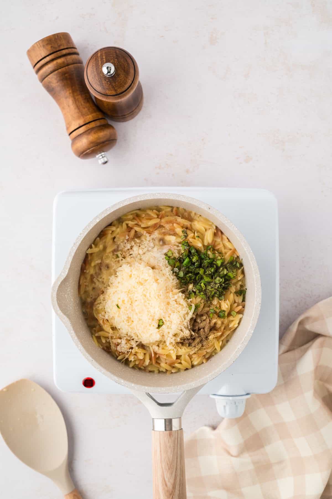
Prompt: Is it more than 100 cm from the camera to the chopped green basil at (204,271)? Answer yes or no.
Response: no

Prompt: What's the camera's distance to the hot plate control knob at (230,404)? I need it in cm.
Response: 60.9 cm

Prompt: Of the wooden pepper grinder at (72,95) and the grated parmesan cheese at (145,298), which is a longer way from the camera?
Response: the wooden pepper grinder

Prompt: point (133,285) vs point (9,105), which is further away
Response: point (9,105)

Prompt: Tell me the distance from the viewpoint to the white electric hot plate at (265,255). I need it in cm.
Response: 59.4 cm

